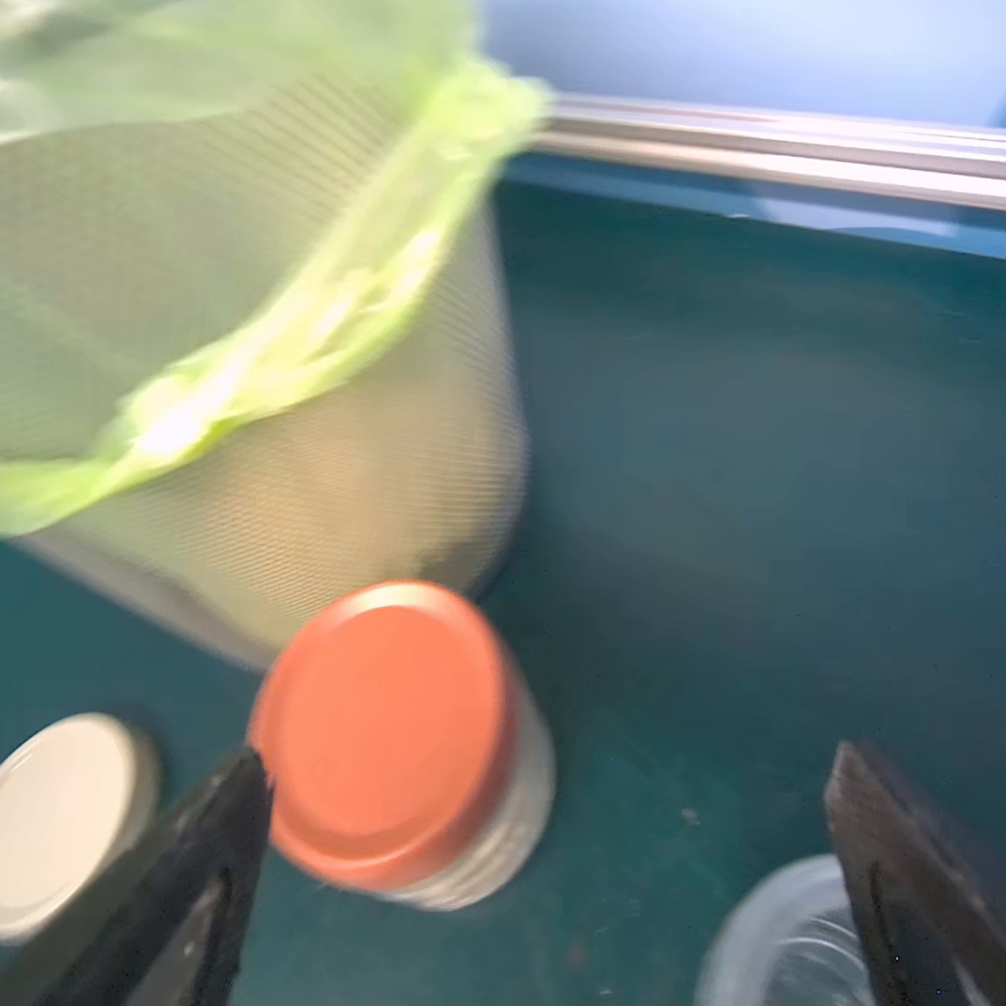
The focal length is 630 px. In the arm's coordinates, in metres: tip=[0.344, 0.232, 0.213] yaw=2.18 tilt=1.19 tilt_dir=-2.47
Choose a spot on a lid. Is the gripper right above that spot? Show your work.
Lid: pixel (386, 712)
Where the gripper would land: (613, 932)
Gap right in the picture ~ -0.062 m
Gap up in the picture ~ 0.043 m
Picture right, in the arm's axes = (cos(yaw), sin(yaw)) = (cos(2.18), sin(2.18)) = (-0.572, 0.820)
Picture up, in the arm's axes = (-sin(yaw), cos(yaw)) = (-0.820, -0.572)
Move = gap right * picture right + gap up * picture up = -0.062 * (-0.572, 0.820) + 0.043 * (-0.820, -0.572) = (0.000, -0.075) m
Target = tip + move = (0.344, 0.232) + (0.000, -0.075) = (0.344, 0.157) m
Length of the move = sqrt(0.000**2 + (-0.075)**2) = 0.075 m
Lined up (within 0.02 m)? 0.075 >= 0.02, so no
